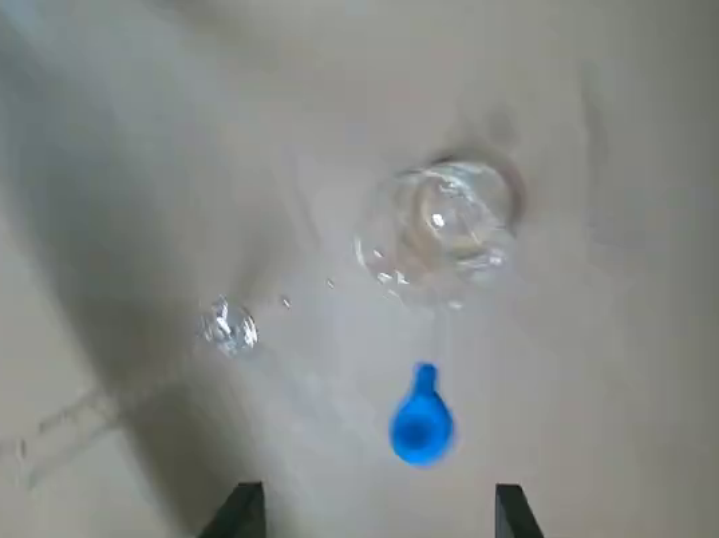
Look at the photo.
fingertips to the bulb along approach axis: 8.8 centimetres
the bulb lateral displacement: 1.3 centimetres right
